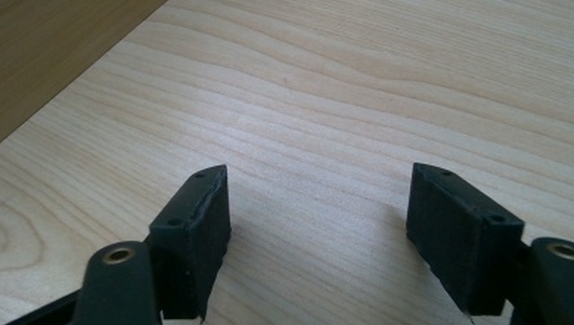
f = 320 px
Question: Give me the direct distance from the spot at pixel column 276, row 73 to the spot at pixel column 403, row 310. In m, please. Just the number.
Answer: 0.105

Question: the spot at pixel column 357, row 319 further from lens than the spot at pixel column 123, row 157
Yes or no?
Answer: no

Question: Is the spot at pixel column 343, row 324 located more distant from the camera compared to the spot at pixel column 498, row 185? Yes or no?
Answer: no

